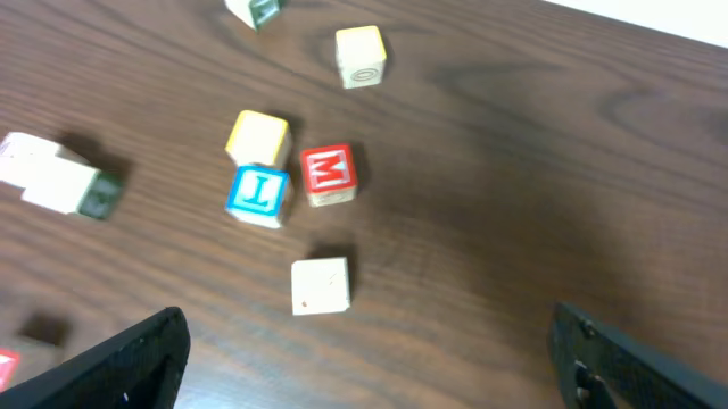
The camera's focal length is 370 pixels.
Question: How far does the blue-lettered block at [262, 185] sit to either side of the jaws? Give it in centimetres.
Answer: About 6.1 cm to the left, I think.

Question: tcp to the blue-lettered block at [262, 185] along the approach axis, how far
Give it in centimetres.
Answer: Approximately 13.8 cm.

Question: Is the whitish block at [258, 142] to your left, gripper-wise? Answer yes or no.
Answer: Yes.

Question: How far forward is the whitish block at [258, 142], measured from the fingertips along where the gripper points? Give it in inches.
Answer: I'd say 6.2 in.

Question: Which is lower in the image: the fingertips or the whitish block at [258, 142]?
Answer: The fingertips are lower in the image.

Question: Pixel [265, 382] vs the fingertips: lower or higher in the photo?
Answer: Pixel [265, 382] is lower in the photo.

